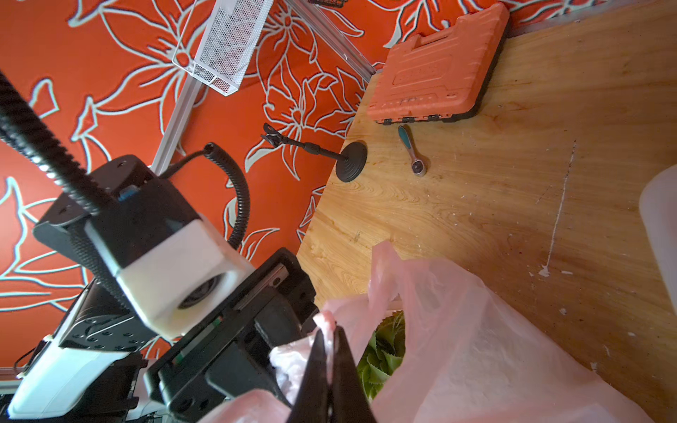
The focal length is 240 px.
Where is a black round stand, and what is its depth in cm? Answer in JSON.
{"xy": [349, 166], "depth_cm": 68.3}
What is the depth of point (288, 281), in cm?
17.3
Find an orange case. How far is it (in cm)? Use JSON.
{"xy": [438, 68], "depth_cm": 48.0}
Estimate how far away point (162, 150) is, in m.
0.544
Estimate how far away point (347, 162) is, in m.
0.691
